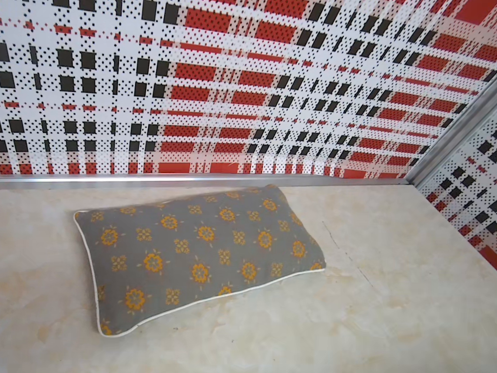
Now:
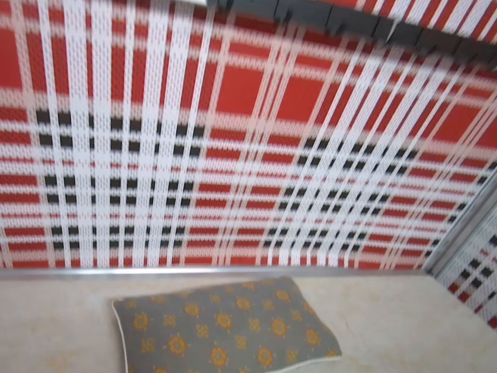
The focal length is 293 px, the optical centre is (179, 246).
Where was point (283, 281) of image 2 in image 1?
[269, 190]
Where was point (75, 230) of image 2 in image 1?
[18, 124]
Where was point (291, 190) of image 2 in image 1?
[287, 78]
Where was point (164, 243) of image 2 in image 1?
[133, 145]
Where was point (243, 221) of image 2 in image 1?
[227, 117]
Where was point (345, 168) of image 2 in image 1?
[351, 52]
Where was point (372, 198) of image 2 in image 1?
[373, 93]
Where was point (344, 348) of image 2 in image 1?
[328, 259]
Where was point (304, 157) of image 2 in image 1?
[306, 35]
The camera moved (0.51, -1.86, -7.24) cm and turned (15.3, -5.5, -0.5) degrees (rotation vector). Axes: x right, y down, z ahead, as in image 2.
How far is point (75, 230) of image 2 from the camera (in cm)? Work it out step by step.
Same point in image 1: (18, 124)
Lens distortion: small, but non-square pixels can throw off triangulation
Estimated depth: about 57.8 cm
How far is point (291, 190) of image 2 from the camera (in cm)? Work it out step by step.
Same point in image 1: (287, 78)
Lens distortion: small, but non-square pixels can throw off triangulation
Estimated depth: about 63.0 cm
